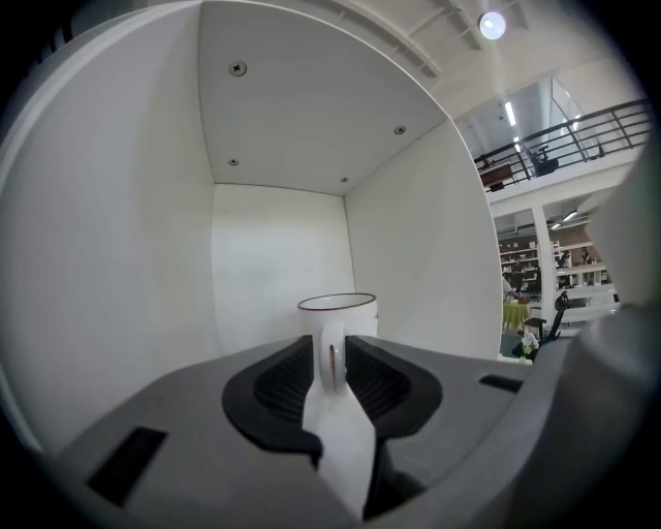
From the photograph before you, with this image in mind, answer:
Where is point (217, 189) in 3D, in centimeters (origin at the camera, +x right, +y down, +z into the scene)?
(-18.4, -11.8, 20.9)

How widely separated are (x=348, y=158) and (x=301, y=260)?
183 mm

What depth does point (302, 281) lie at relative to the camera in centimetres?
26.4

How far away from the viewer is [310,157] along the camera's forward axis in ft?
0.66

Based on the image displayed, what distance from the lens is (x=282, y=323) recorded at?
23.8cm

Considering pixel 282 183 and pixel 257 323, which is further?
pixel 282 183

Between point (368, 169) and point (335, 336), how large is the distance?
0.26 m

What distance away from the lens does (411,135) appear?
0.16m

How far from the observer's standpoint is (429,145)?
0.15 meters

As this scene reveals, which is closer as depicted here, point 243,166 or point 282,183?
point 243,166

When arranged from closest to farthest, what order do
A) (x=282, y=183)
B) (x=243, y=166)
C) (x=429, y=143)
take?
(x=429, y=143), (x=243, y=166), (x=282, y=183)

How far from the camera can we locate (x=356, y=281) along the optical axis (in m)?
0.31

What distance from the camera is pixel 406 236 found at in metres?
0.20

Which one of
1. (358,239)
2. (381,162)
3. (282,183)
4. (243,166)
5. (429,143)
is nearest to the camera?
(429,143)

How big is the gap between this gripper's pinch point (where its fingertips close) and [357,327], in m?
0.02

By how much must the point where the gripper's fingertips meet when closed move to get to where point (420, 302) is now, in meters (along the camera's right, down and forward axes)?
(0.114, 0.001, 0.079)

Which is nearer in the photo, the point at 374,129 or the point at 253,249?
the point at 374,129

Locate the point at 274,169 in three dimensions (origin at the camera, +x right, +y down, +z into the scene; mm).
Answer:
(-87, -144, 215)

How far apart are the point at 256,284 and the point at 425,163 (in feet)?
0.97

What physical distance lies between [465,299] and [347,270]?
208 mm

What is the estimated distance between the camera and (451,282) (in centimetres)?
15.2

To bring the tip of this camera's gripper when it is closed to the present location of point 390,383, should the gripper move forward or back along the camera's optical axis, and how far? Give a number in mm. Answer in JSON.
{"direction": "back", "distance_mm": 55}

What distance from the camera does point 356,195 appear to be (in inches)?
11.45

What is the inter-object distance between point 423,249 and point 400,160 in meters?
0.14

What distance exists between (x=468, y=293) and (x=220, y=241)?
0.33 metres

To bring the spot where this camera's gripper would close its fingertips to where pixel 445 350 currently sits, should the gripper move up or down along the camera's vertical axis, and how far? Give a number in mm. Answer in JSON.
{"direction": "down", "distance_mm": 58}

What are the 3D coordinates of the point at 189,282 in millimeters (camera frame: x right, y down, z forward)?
(-134, 20, 118)
